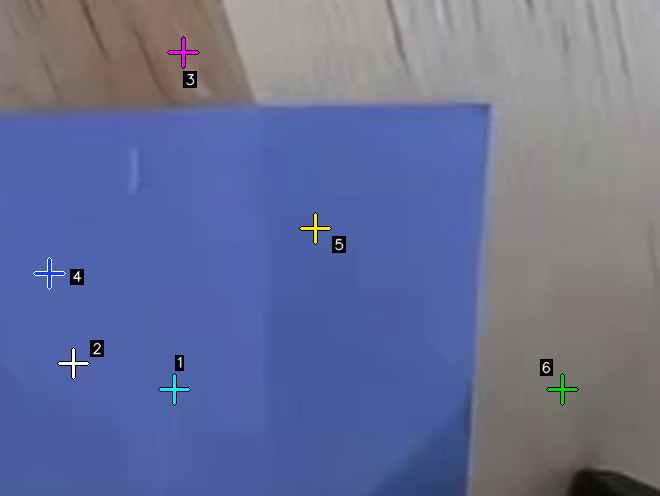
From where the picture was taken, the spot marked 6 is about 10.0 cm away.
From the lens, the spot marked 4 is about 8.9 cm away.
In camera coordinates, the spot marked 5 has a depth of 9.3 cm.
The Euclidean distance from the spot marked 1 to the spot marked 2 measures 1.0 cm.
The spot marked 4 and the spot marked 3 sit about 2.4 cm from each other.
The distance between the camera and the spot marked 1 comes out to 9.4 cm.
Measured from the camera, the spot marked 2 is 9.1 cm away.
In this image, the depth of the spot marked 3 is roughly 8.8 cm.
